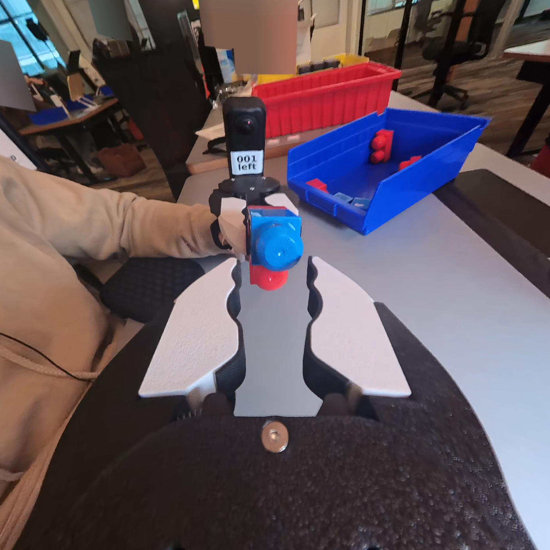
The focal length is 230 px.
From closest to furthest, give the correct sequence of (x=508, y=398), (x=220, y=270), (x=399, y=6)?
(x=220, y=270) < (x=508, y=398) < (x=399, y=6)

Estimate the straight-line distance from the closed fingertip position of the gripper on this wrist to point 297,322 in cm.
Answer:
18.0

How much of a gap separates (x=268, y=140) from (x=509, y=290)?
27.39 inches

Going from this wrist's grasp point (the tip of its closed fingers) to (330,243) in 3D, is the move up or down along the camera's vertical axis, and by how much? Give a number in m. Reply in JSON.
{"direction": "up", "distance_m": 0.046}

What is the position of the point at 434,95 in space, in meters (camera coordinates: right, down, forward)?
(1.864, -2.095, 2.698)

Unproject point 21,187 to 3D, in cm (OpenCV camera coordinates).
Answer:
(-33.6, -11.6, 30.6)

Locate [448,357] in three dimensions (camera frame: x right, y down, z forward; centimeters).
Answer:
(18.6, 8.9, 24.8)

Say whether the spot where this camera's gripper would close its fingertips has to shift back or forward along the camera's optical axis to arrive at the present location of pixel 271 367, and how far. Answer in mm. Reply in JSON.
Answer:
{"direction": "forward", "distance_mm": 128}

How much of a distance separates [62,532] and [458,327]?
33.9 centimetres

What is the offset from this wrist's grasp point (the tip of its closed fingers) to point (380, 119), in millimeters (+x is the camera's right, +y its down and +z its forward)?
(240, -346, 381)

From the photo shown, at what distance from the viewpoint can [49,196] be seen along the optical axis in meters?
0.327

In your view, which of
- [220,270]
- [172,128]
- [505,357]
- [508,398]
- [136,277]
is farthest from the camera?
[172,128]

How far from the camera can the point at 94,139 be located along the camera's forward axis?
3137mm

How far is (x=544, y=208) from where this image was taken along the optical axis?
14.75 inches

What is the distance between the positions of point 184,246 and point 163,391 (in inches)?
14.28

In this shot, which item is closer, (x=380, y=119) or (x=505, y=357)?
(x=505, y=357)

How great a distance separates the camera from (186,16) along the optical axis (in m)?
1.985

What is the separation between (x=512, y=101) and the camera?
2.608m

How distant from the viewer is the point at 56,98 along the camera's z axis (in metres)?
2.637

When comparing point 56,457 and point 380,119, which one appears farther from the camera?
point 380,119

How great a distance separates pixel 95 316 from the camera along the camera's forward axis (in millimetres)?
336

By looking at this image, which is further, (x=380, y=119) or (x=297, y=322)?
(x=380, y=119)

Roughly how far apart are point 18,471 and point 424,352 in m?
0.373

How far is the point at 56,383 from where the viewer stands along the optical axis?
0.263 metres

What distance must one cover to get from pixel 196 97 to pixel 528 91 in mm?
3942

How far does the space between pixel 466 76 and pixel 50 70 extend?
263.91 inches

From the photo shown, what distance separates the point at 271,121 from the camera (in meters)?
0.699
